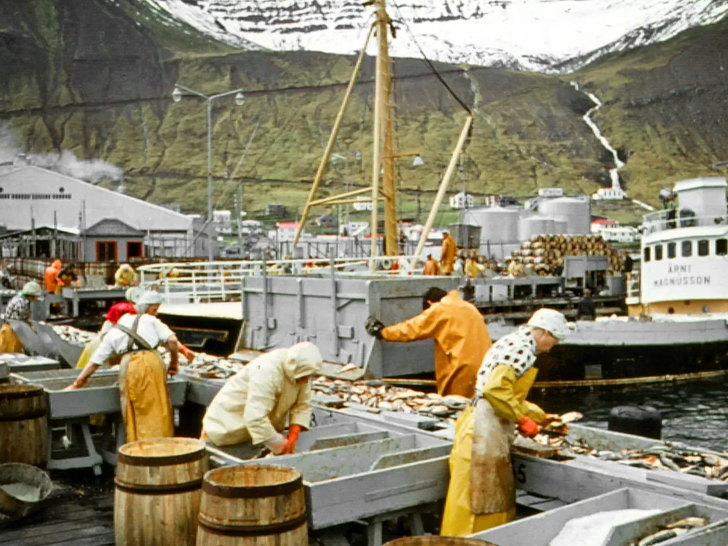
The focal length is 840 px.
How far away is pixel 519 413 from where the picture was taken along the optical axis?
18.0 feet

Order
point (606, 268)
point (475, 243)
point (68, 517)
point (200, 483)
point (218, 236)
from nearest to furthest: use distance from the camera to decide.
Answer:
point (200, 483), point (68, 517), point (606, 268), point (475, 243), point (218, 236)

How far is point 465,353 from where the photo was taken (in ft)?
33.7

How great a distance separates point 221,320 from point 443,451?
32.8ft

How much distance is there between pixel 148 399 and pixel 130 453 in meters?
2.27

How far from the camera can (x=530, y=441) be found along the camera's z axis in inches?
244

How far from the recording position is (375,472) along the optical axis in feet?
17.8

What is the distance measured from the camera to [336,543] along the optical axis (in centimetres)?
545

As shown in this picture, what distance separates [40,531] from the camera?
21.8 ft

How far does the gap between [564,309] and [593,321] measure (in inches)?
367

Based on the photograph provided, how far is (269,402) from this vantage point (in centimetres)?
614

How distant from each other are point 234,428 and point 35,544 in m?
1.72

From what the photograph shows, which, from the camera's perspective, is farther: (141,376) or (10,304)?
(10,304)

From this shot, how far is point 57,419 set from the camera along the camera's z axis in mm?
8007

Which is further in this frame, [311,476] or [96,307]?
[96,307]

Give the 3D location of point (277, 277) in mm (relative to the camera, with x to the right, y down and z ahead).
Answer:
(-1459, 70, 14068)

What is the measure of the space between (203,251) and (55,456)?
49095 millimetres

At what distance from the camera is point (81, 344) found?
1332 centimetres

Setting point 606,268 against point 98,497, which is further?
point 606,268

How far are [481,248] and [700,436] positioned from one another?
47.8 meters

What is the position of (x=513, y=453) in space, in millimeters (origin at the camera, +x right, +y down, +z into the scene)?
(1056, 1271, 5883)

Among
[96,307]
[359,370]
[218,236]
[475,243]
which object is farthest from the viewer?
[218,236]

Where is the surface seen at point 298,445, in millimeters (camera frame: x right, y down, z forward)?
(-547, 1435, 6944)
